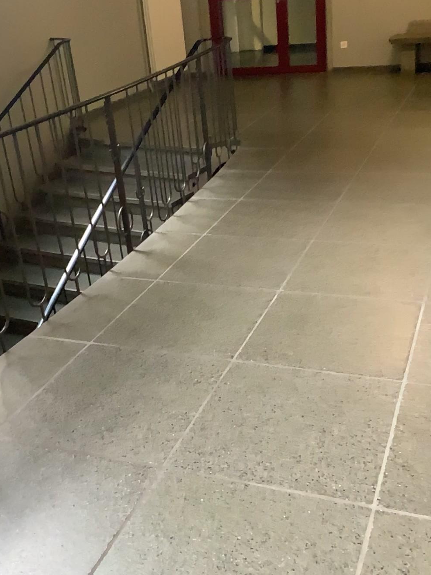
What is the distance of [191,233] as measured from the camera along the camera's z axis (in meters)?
4.21

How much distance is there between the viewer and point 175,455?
2345mm

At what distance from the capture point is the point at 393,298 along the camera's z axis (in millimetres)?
3210

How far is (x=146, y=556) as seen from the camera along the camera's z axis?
6.39ft

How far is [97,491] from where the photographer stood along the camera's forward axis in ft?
7.26

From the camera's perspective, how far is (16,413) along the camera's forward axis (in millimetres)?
2638

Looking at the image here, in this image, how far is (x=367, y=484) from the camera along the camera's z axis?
83.3 inches

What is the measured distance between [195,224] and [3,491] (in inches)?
95.4

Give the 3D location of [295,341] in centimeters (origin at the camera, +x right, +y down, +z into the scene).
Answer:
(34, 23, 295)

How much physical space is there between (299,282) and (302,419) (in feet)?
3.70

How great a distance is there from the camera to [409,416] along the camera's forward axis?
2.40m

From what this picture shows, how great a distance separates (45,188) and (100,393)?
1271 mm

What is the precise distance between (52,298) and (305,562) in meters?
1.90

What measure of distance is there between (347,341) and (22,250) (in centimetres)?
149

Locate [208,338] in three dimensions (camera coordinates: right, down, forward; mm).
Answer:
(-32, 222, 3046)

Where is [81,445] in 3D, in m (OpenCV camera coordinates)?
(-0.47, 0.55, 2.44)

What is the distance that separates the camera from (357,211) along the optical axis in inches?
171
